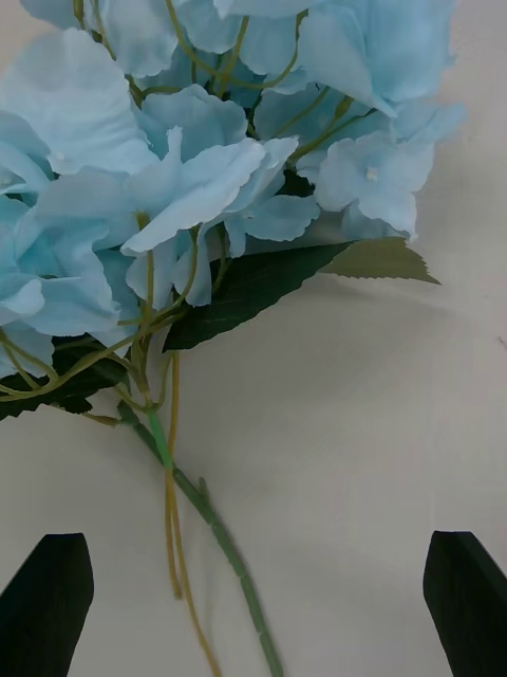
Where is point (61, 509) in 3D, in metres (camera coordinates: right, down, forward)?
(-0.106, 0.096, 0.234)

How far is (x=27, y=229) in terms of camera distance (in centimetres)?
10.4

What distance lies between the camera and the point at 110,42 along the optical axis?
133 mm

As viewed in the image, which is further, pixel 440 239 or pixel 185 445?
pixel 185 445

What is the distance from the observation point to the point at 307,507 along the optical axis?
0.657 feet

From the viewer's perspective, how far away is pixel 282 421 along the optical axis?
0.198 m

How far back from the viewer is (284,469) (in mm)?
200

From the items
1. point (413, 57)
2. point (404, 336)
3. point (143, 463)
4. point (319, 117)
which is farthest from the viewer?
point (143, 463)

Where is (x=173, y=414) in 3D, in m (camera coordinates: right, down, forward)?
(-0.038, 0.037, 0.210)

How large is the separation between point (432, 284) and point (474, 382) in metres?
0.046

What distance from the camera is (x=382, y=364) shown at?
0.602 feet

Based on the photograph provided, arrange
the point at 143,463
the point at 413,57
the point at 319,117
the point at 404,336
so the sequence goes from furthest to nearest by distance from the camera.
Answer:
the point at 143,463 → the point at 404,336 → the point at 319,117 → the point at 413,57

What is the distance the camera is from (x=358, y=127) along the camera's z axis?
0.462 feet

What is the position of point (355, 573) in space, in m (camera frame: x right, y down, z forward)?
(0.052, 0.113, 0.199)

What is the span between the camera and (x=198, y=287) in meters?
0.135

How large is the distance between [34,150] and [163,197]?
3.8 cm

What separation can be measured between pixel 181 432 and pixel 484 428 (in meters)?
0.140

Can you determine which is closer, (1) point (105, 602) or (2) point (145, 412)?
(2) point (145, 412)

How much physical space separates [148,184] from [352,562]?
0.189 meters

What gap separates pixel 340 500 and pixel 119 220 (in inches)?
6.23

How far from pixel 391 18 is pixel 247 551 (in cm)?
22.3

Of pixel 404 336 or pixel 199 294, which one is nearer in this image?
pixel 199 294

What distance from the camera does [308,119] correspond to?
0.146 m
